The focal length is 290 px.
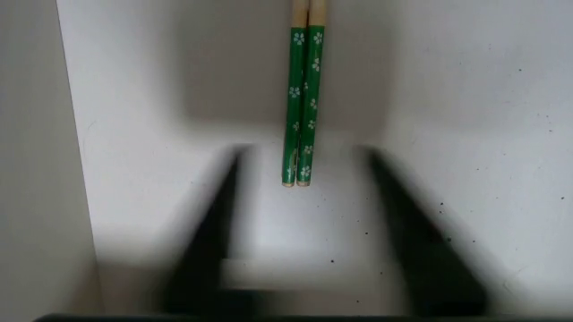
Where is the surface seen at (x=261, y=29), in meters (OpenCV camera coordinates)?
(-0.011, -0.062, 0.137)

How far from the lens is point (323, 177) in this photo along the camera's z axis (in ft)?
0.527

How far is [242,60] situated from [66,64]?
86 mm

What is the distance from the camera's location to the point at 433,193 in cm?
15.9

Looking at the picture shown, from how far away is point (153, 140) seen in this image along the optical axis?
156 millimetres

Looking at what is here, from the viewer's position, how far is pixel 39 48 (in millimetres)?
126

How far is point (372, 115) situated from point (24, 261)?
179 mm

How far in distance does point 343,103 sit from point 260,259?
105 mm

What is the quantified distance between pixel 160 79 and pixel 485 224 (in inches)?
7.65

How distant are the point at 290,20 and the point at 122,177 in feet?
0.405

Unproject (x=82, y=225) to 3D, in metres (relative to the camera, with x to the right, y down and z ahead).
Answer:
(-0.117, 0.038, 0.168)

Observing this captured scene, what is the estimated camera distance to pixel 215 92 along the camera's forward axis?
147mm

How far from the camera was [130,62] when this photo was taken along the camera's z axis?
0.467 ft

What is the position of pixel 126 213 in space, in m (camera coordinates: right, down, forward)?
(-0.094, 0.031, 0.171)

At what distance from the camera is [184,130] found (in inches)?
6.04

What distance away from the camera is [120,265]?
7.25 inches

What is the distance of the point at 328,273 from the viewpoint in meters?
0.181

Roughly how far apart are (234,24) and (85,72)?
0.078 meters
